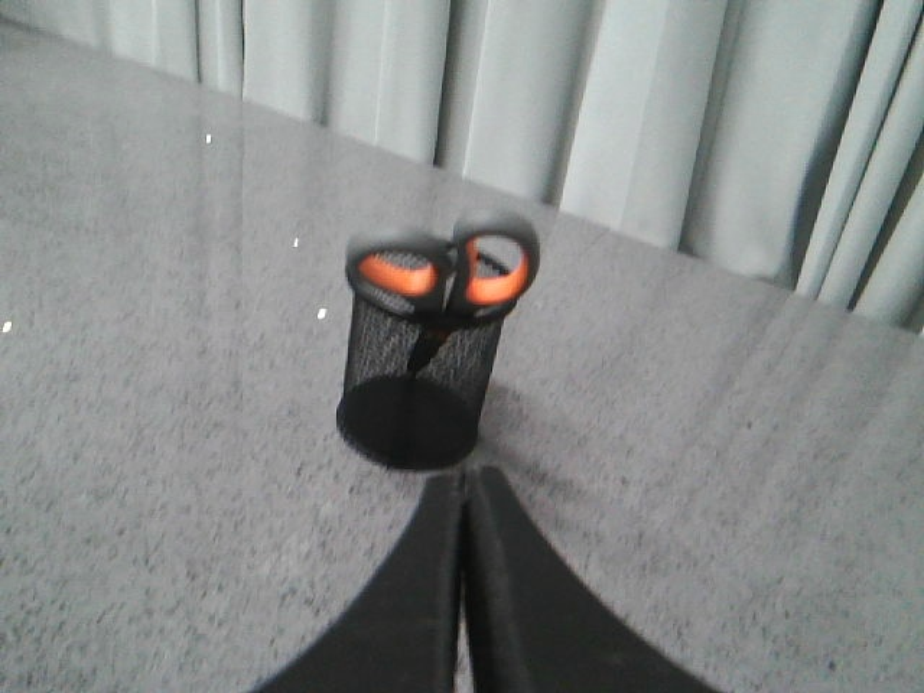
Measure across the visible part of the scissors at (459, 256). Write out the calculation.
Physical span: about 7.3 cm
Opposite edges: (381, 307), (521, 217)
Span in pixels = sqrt((521 - 381)^2 + (307 - 217)^2) = 166 px
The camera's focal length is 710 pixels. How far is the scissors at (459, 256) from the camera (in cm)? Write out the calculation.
Distance = focal length * physical span / span in pixels = 710 * 7.3 / 166 = 31.2 cm
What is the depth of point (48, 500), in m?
0.316
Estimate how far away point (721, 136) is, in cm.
69.3
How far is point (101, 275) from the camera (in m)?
0.482
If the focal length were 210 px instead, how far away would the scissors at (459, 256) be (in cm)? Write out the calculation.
Distance = focal length * physical span / span in pixels = 210 * 7.3 / 166 = 9.2 cm
